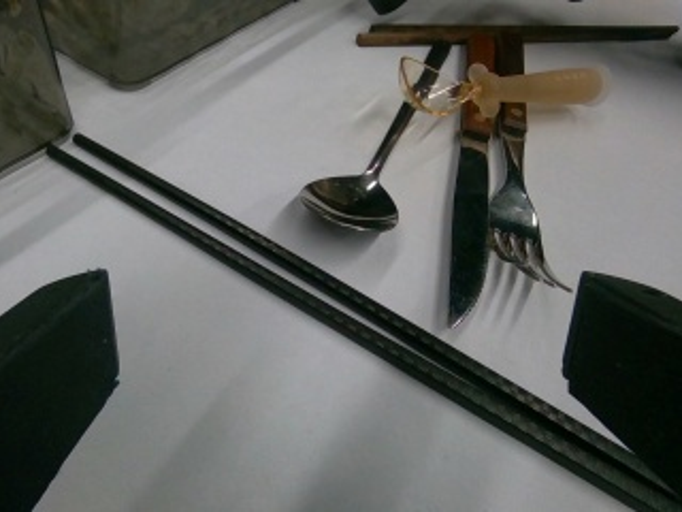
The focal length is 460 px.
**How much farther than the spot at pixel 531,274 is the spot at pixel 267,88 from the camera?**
roughly 4 cm

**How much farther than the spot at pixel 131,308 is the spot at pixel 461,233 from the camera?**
roughly 4 cm

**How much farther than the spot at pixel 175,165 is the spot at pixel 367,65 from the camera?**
roughly 7 cm

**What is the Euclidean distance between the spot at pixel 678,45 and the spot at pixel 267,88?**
roughly 31 cm

